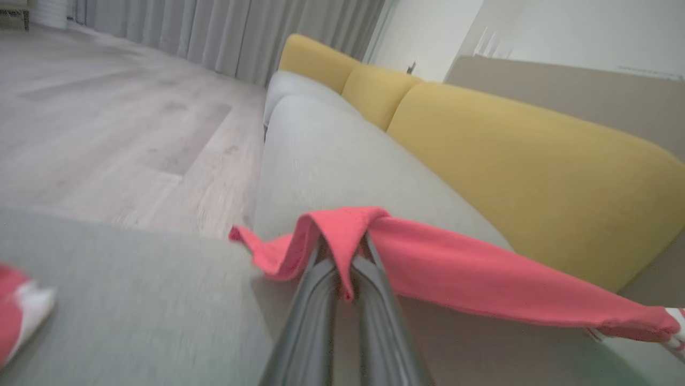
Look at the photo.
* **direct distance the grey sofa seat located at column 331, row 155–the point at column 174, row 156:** 77.5 cm
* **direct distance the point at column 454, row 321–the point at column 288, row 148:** 53.1 cm
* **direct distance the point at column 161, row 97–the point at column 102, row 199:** 114.2 cm
